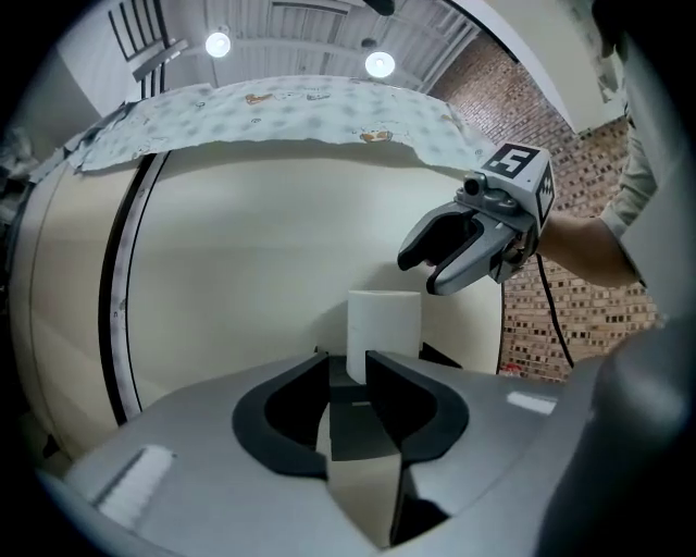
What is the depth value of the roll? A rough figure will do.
0.16 m
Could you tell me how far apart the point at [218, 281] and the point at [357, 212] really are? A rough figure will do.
0.27 m
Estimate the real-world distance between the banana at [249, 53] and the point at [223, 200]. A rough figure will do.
Not found
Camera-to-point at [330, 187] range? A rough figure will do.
0.28 m
